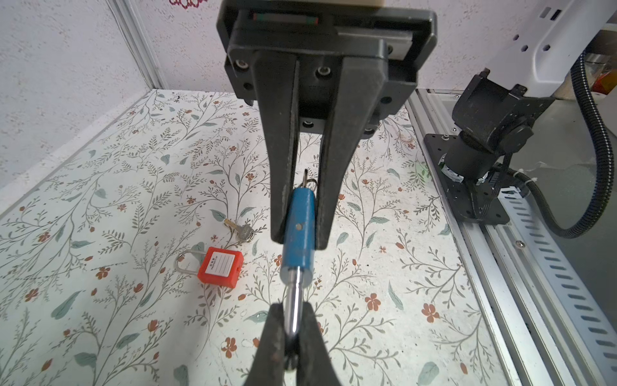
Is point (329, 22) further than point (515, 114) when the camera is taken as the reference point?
No

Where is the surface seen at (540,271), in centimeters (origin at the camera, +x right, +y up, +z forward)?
(31.4, -9.3, 27.0)

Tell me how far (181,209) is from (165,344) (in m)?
0.179

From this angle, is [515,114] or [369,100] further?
[515,114]

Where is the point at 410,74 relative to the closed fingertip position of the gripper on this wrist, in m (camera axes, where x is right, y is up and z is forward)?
(0.061, 0.106, 0.013)

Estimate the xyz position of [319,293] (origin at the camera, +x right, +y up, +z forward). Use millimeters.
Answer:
(36, -117, 263)

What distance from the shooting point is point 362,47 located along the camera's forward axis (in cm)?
8.9

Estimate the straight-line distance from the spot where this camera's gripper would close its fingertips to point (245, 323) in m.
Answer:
0.184

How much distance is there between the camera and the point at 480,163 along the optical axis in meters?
0.328

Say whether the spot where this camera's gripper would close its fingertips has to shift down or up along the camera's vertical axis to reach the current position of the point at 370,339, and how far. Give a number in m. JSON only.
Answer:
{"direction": "down", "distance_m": 0.098}

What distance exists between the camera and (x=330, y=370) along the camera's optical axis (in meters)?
0.061

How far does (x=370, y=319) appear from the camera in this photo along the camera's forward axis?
244mm

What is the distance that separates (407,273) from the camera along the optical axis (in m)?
0.276

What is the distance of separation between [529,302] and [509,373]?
8.7 cm

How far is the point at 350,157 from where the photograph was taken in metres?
0.093

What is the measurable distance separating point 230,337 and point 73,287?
220 mm

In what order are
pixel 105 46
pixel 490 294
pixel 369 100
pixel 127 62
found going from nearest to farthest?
pixel 369 100, pixel 490 294, pixel 105 46, pixel 127 62

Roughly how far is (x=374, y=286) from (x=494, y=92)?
27.8cm

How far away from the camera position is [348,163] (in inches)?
3.69

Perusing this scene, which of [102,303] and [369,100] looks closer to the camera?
[369,100]

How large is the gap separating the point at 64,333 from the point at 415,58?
1.329 feet

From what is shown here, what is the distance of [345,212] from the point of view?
0.337 meters

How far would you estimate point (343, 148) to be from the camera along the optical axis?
0.304ft

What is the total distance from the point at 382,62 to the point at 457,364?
0.922ft

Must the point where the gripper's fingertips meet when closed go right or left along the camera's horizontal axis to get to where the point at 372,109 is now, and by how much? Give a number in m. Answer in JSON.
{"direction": "right", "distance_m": 0.036}

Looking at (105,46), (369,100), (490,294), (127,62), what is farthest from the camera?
(127,62)

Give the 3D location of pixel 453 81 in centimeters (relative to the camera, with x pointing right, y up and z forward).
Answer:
(43.6, 27.3, 57.1)
